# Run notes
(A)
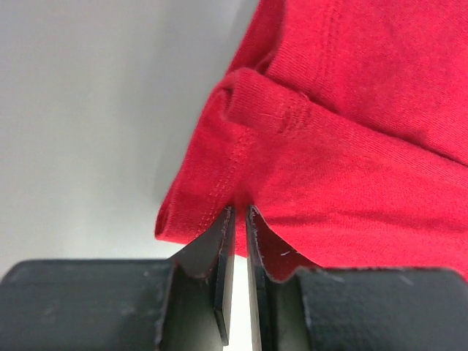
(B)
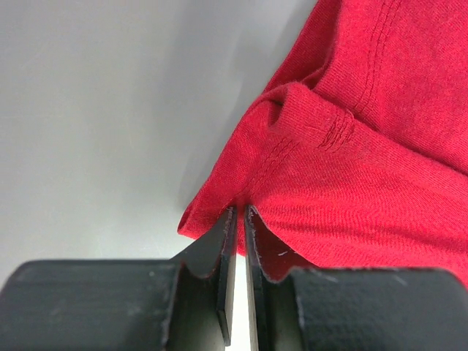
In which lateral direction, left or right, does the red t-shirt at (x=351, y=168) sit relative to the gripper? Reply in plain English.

Right, judging by the image.

